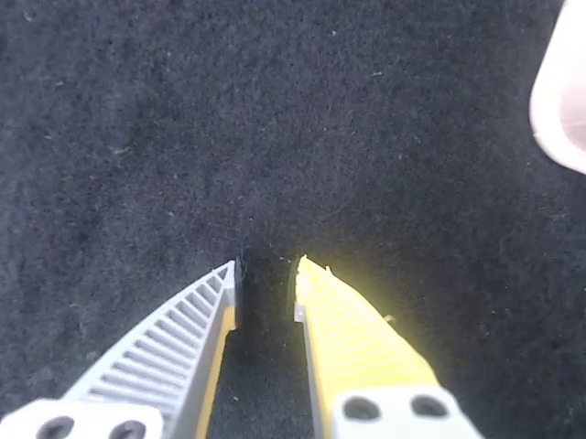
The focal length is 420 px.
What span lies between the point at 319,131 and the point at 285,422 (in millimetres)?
89

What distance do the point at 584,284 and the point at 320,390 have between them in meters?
0.10

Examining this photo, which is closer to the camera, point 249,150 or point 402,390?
point 402,390

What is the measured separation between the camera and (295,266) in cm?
12.5

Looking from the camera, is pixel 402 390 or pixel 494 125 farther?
pixel 494 125

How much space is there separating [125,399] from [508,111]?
0.13 m

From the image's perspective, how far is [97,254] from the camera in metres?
0.12

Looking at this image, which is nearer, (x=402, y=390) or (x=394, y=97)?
(x=402, y=390)

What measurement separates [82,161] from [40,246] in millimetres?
27

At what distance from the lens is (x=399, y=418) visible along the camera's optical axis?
70 millimetres

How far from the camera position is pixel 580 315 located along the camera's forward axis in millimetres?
133

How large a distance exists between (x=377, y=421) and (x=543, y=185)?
0.10 meters

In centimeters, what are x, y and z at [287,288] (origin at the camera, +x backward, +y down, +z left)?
(-12.4, 2.2, -0.2)

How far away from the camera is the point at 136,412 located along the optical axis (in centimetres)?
6.9

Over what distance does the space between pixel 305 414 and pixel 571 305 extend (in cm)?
9.1

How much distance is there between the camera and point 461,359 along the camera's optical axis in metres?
0.13

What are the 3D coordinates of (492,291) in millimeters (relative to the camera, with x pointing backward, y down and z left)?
(-131, 24, -65)

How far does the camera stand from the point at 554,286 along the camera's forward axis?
13.2 centimetres

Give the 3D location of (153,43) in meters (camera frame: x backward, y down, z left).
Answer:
(-0.119, -0.049, 0.037)

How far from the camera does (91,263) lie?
0.390ft

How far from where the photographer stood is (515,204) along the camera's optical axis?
0.13 metres
